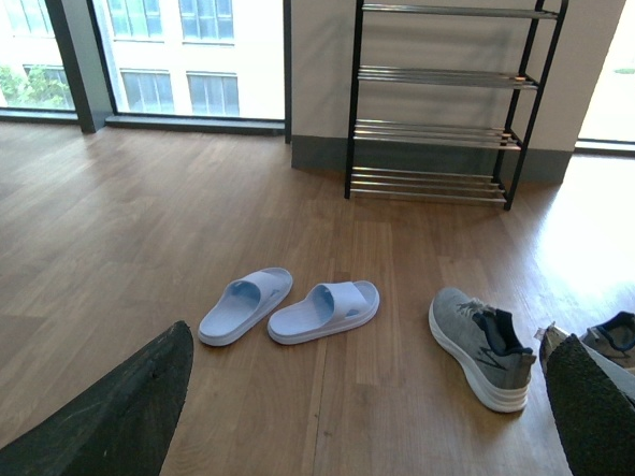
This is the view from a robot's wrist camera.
(1) Could you check if point (487, 289) is closer to the camera than 60cm? Return JSON.
Solution: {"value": false}
(2) How far is point (573, 448) located from point (89, 229), in cm? Return JSON.
Solution: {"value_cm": 122.9}
(3) How far is point (487, 289) to point (364, 285), in cm? Return JSON.
Solution: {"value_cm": 27.0}
(4) Work out which of point (83, 315) and point (573, 448) is closer to the camera. Return JSON.
Solution: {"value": "point (573, 448)"}
(5) Work out how far point (89, 229) is from the camera's viewpoint. (Unit: cm) Return JSON.
Solution: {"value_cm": 112.8}
(6) What's the additional depth of point (176, 120) compared with point (364, 285), in cm? Return JSON.
Solution: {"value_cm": 101.8}
